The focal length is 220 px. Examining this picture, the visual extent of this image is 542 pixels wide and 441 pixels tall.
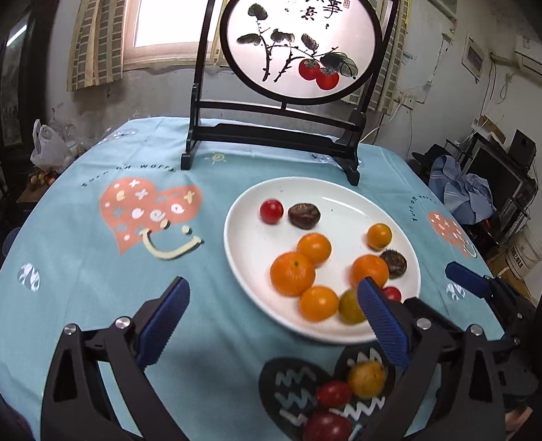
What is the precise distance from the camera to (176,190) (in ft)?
0.976

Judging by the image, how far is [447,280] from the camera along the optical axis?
0.250 m

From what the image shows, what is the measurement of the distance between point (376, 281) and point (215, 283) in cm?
17.1

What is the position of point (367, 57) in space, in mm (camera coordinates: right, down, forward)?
(182, -305, 288)

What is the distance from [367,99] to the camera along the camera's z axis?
0.372 meters

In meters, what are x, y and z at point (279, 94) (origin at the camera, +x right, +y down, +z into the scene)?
(0.017, -0.243, 0.364)

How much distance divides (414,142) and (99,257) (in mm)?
1542

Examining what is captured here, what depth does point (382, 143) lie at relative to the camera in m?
1.087

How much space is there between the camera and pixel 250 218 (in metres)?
0.275

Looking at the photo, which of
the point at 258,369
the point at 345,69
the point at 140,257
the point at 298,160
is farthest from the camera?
the point at 298,160

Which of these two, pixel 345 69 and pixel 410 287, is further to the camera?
pixel 345 69

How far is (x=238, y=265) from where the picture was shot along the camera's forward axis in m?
0.201

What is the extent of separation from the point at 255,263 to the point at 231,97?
36.38 inches

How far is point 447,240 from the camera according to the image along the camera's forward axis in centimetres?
33.3

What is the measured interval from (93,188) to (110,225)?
0.305 feet

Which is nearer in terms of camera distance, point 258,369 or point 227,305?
point 258,369

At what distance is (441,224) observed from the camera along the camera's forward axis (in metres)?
0.370

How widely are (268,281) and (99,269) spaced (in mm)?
192

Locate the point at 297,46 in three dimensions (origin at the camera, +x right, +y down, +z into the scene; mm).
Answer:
(48, -318, 296)

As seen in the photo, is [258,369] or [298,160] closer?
[258,369]

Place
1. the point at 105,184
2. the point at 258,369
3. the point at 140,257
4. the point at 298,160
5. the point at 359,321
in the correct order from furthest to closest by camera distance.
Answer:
the point at 298,160 → the point at 105,184 → the point at 140,257 → the point at 359,321 → the point at 258,369

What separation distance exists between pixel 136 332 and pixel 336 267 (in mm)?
231

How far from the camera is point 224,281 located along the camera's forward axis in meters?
0.215
